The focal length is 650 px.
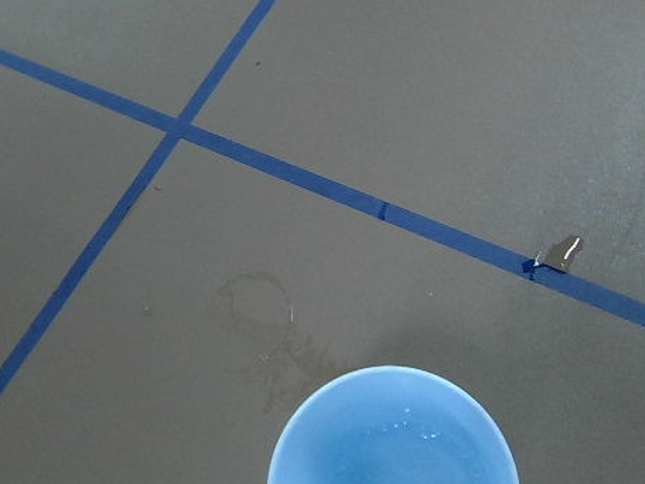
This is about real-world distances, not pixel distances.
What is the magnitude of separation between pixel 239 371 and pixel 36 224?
154 mm

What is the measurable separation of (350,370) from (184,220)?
4.85 inches

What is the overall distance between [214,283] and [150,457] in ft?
0.288

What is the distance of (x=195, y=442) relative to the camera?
0.299 m

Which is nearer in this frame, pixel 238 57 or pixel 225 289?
pixel 225 289

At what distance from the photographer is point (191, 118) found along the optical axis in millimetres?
377

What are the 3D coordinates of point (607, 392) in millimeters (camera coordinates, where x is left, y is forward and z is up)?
(-119, 272, -63)

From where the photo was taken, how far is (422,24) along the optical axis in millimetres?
370

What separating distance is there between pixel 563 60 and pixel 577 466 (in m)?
0.203

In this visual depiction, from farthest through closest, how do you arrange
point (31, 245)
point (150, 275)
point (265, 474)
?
1. point (31, 245)
2. point (150, 275)
3. point (265, 474)

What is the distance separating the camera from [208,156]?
1.194 feet

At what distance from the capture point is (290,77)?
375mm

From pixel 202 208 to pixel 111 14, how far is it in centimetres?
16.8

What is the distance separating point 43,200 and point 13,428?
0.422 ft

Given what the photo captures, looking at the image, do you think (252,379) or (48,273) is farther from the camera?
(48,273)

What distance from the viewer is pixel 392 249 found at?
0.318 meters

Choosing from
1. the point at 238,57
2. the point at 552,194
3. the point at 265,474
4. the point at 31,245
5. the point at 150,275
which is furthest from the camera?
the point at 238,57

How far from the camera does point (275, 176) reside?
0.350 metres

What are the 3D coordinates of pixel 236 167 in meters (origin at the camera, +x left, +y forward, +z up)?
(0.047, 0.357, 0.041)

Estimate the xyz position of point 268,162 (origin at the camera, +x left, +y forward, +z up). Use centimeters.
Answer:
(3.0, 35.4, 4.3)

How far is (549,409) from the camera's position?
0.274 metres

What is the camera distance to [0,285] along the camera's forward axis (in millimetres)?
357
